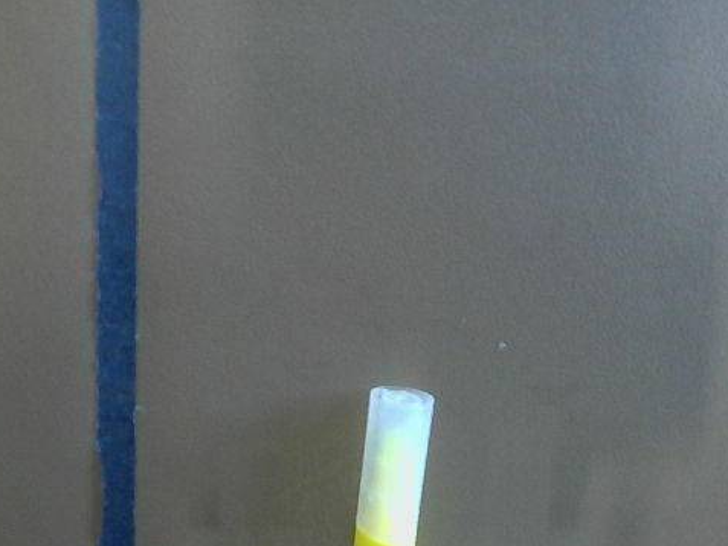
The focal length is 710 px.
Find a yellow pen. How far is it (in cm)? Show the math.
Location: (400, 411)
Endpoints: (356, 532), (414, 539)
Size in pixels = sqrt((414 - 356)^2 + (539 - 532)^2) = 58 px
True size ≈ 1.5 cm
Depth = focal length * true size / size in pixels = 710 * 1.5 / 58 = 18.4 cm
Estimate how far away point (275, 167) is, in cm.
16.9
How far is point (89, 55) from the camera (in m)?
0.163
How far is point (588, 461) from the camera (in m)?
0.184
